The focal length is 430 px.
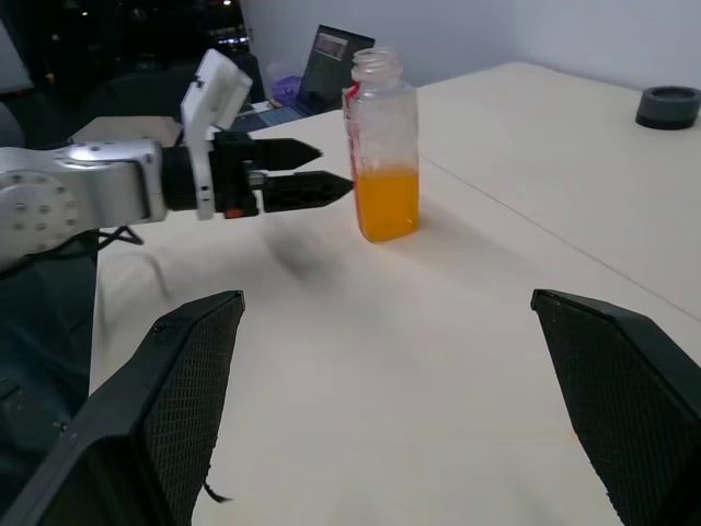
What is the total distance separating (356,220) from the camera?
0.436 metres

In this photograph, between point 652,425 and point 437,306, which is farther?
point 437,306

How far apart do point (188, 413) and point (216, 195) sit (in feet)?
0.911

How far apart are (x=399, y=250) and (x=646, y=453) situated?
0.327 m

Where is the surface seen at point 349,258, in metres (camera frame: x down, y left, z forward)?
(-0.006, -0.005, 0.387)

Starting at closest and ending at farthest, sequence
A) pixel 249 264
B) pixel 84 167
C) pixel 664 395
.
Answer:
pixel 664 395, pixel 84 167, pixel 249 264

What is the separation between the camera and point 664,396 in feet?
0.200

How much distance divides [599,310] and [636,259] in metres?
0.324

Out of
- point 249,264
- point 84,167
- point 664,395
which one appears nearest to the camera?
point 664,395

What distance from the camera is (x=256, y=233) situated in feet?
1.424

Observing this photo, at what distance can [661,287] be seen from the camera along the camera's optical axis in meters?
0.315

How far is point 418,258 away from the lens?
0.377 meters

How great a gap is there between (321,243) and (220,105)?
15.3 centimetres

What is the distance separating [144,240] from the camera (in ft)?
1.475

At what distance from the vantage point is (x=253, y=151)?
33.1 cm

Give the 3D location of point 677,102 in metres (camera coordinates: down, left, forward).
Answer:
(-0.197, -0.402, 0.517)

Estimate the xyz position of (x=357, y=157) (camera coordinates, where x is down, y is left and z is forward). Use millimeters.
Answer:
(-90, -11, 360)

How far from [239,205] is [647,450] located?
310mm

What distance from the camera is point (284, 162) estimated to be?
379mm

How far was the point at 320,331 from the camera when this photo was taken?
31.7cm

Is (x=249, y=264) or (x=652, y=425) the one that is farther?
(x=249, y=264)

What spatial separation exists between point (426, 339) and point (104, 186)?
246 millimetres
